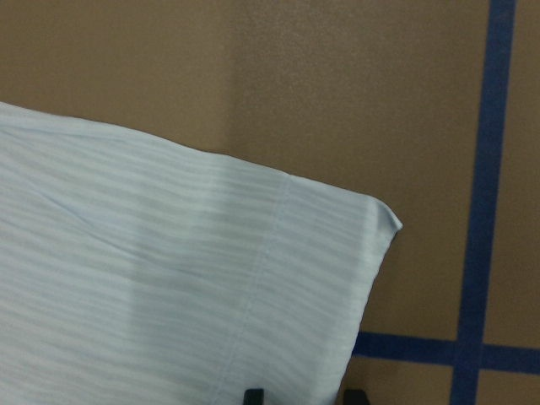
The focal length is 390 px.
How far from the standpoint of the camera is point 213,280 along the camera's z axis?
15.1cm

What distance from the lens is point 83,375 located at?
0.153 metres

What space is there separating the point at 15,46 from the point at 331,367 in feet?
0.582

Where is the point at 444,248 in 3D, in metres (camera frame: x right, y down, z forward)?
(0.067, 0.018, 0.151)

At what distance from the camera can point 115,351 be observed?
0.501 feet

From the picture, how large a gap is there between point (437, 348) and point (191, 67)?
146 millimetres

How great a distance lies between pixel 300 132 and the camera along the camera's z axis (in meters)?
0.154

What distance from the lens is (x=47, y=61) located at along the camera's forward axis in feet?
0.517

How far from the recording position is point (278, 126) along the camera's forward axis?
0.505ft

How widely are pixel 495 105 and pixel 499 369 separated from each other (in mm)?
102

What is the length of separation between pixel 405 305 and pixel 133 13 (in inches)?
6.23

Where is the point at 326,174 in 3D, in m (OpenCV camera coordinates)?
(0.022, -0.011, 0.154)

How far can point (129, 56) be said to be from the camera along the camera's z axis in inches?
6.15

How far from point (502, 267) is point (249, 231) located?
0.099 meters

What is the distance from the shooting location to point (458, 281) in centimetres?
15.1

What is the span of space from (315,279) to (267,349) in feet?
0.105

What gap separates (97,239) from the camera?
15.4 cm

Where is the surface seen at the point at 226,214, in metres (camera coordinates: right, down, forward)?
(-0.017, 0.005, 0.152)
